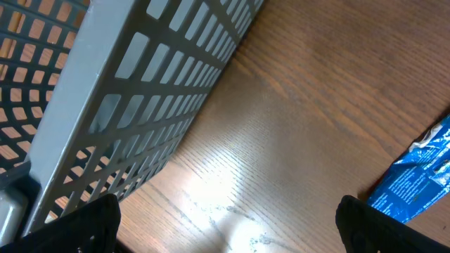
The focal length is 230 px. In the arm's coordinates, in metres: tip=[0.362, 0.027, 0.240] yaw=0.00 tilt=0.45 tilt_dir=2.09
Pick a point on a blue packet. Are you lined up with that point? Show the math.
Blue packet: pixel (415, 185)
Going straight down, the gripper lands at: (264, 138)
Error right in the picture ≈ 0.184 m
Error up in the picture ≈ -0.047 m
Picture right, in the arm's axes = (cos(yaw), sin(yaw)) = (cos(0.00), sin(0.00)) = (1.000, 0.000)
Picture up, in the arm's axes = (-sin(yaw), cos(yaw)) = (0.000, 1.000)
Move = error right × picture right + error up × picture up = 0.184 × (1.000, 0.000) + (-0.047) × (0.000, 1.000) = (0.184, -0.047) m
Goal = tip + move = (0.362, 0.027) + (0.184, -0.047) = (0.546, -0.020) m
Length of the move = √(0.184² + (-0.047)²) = 0.190 m
Lined up (within 0.02 m)? 0.190 ≥ 0.02, so no
